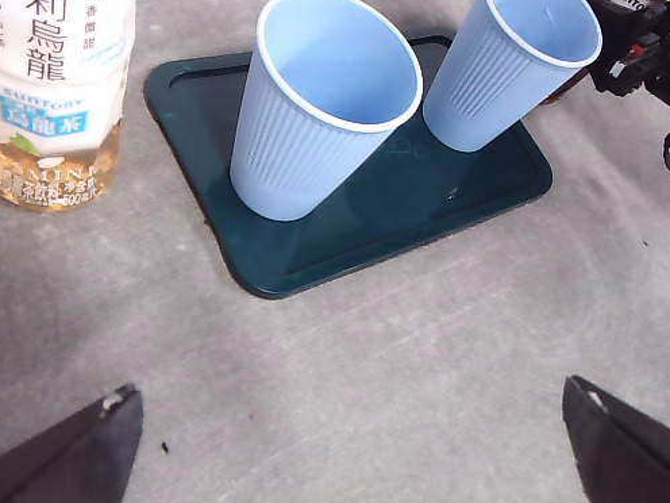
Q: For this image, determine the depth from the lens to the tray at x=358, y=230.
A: 38.1 centimetres
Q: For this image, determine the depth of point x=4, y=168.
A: 28.9 centimetres
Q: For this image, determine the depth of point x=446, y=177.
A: 43.1 centimetres
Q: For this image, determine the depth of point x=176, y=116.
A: 36.6 centimetres
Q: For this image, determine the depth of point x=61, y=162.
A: 28.4 centimetres
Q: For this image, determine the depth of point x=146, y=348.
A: 30.7 centimetres
